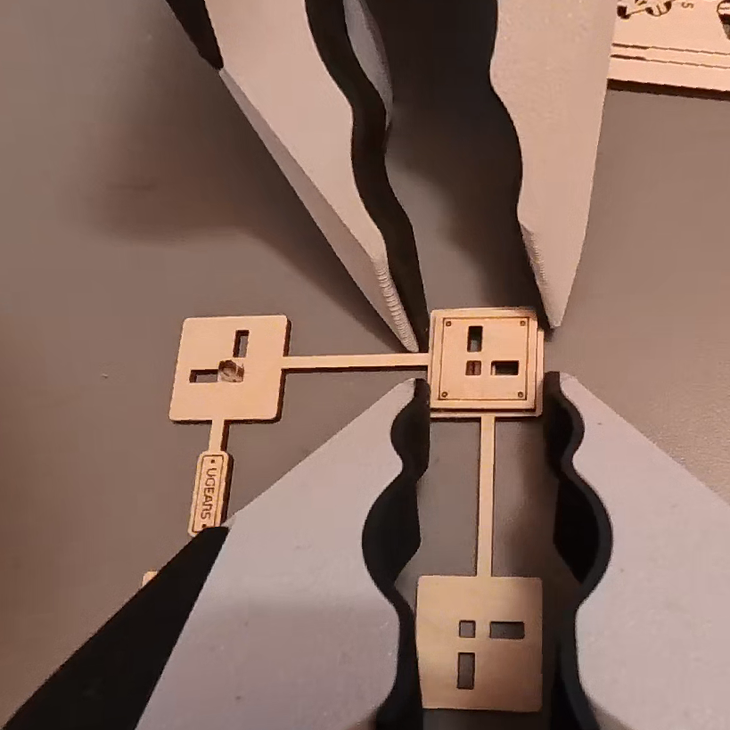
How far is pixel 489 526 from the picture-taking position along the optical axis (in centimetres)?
14.3

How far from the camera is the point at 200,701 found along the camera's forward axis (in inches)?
2.80

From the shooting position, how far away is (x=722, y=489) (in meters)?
0.13

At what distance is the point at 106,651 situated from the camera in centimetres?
7.9

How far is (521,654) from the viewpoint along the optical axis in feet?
0.43

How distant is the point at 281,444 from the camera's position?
165mm

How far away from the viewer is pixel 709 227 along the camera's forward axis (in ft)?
0.51

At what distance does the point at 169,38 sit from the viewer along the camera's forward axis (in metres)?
0.22
